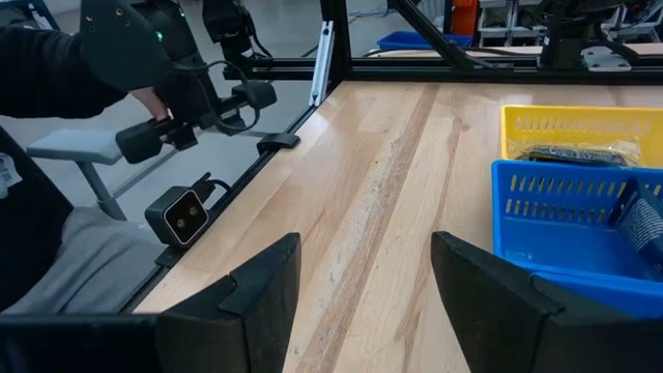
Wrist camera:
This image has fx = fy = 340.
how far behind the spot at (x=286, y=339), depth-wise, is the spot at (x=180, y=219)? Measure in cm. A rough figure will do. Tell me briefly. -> Something like 24 cm.
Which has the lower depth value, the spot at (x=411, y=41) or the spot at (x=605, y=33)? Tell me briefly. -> Going with the spot at (x=605, y=33).
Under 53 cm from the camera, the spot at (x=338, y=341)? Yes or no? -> yes
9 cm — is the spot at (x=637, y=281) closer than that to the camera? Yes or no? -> no
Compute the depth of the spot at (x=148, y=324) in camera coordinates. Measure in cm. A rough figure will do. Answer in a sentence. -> It's 3 cm away.
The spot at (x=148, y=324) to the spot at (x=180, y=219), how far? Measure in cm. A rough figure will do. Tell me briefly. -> Roughly 32 cm in a straight line.
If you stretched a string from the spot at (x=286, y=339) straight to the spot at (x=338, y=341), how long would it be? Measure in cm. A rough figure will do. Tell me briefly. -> About 17 cm.
